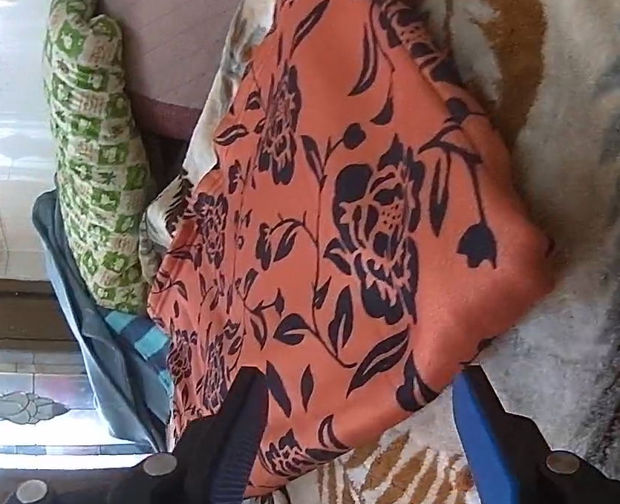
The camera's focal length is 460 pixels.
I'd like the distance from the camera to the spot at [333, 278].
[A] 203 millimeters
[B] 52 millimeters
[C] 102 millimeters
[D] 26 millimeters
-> [A] 203 millimeters
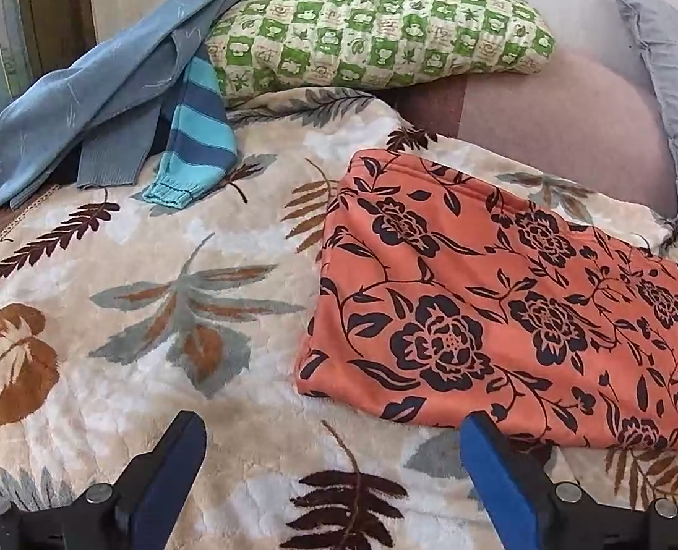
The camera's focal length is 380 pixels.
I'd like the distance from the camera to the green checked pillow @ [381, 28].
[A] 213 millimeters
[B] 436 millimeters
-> [B] 436 millimeters
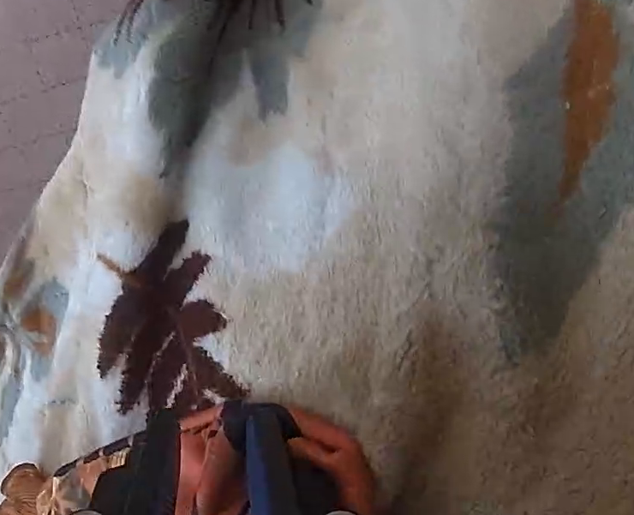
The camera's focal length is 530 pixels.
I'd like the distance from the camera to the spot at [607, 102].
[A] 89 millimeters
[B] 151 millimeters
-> [A] 89 millimeters
